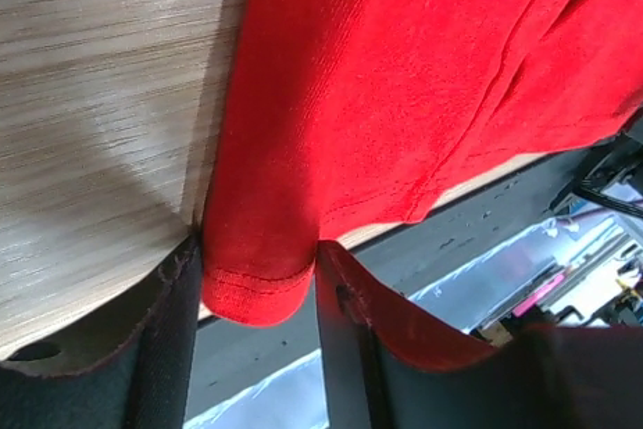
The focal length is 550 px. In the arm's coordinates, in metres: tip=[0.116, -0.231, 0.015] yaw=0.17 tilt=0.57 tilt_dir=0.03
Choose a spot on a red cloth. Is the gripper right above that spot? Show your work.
Red cloth: at (472, 6)
Spot straight below the gripper: (259, 243)
Gap right in the picture ≈ 0.061 m
Gap up in the picture ≈ 0.052 m
Picture right, in the arm's axes = (cos(yaw), sin(yaw)) = (cos(0.17), sin(0.17)) = (0.986, 0.169)
Picture up, in the arm's axes = (-sin(yaw), cos(yaw)) = (-0.169, 0.986)
Move = gap right × picture right + gap up × picture up = 0.061 × (0.986, 0.169) + 0.052 × (-0.169, 0.986) = (0.051, 0.062) m
Target = tip + move = (0.116, -0.231) + (0.051, 0.062) = (0.167, -0.169) m
Length of the move = √(0.051² + 0.062²) = 0.080 m
Lined up (within 0.02 m)? 0.080 ≥ 0.02, so no
